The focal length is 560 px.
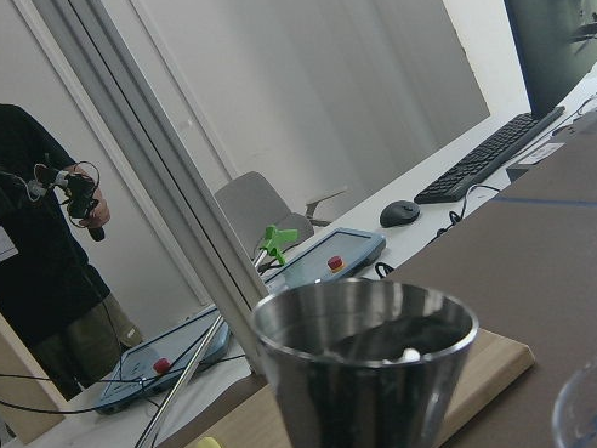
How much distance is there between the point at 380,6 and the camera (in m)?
2.497

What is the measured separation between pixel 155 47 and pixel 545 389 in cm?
237.2

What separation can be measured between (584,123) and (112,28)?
2.792 ft

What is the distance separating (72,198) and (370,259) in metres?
0.643

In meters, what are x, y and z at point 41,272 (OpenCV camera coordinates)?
(-0.686, 0.129, 1.533)

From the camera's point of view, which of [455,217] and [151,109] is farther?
[455,217]

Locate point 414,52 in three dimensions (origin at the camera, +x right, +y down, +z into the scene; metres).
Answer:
(0.516, -0.762, 2.484)

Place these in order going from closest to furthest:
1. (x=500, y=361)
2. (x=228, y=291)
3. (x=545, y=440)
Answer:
(x=545, y=440), (x=500, y=361), (x=228, y=291)

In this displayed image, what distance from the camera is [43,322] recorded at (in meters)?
1.520

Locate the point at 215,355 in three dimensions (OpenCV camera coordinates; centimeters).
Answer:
(-15.5, 24.5, 106.5)

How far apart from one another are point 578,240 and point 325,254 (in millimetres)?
648

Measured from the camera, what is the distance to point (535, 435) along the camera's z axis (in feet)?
1.358

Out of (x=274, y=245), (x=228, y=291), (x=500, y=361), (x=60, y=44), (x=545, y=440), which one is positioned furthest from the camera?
(x=274, y=245)

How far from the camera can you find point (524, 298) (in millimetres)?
574

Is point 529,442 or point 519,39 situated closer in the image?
point 529,442

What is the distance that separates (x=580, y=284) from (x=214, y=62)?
7.493 ft

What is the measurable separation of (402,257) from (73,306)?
3.128ft

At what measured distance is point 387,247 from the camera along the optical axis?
114.8 cm

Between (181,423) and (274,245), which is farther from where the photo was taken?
(274,245)

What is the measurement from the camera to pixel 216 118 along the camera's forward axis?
102.39 inches

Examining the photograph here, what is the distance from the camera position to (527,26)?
0.919 metres

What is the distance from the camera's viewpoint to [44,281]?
60.31 inches

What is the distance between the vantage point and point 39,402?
1.182 m
